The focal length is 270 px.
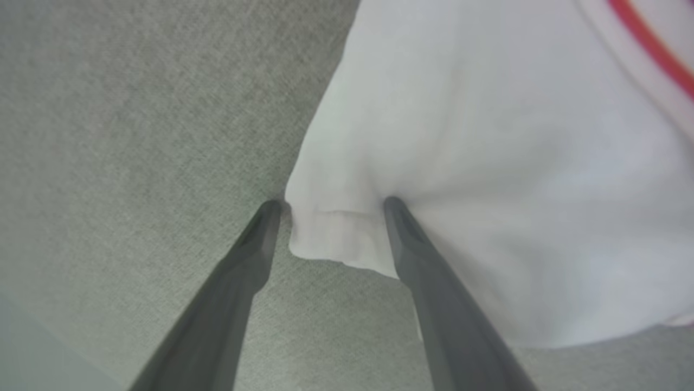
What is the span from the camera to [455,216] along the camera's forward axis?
9.3 cm

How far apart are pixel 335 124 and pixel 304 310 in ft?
0.282

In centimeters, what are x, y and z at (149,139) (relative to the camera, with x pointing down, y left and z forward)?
(-1.8, 7.4, 9.9)

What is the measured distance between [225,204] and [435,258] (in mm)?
79

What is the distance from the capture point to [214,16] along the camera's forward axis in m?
0.076

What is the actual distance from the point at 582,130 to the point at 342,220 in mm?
75

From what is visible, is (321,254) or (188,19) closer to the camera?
(188,19)

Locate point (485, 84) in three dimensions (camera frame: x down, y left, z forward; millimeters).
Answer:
(-27, -37, 69)

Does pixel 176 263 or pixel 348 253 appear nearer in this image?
pixel 348 253

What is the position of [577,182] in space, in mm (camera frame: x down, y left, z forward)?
(-1, -68, 75)

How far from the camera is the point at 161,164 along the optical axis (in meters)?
0.102

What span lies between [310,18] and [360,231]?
69 millimetres

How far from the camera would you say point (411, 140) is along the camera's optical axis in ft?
0.266

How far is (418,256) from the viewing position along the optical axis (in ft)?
0.244

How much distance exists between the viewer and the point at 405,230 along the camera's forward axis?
83 millimetres

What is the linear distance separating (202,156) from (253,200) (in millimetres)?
24

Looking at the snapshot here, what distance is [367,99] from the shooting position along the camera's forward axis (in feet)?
0.252

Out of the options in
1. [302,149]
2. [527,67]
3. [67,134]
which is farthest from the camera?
[67,134]

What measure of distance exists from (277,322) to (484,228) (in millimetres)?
102

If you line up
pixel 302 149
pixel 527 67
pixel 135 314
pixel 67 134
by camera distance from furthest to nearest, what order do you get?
pixel 135 314, pixel 67 134, pixel 302 149, pixel 527 67

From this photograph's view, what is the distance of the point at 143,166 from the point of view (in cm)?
10.5

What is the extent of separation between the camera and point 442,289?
0.216ft
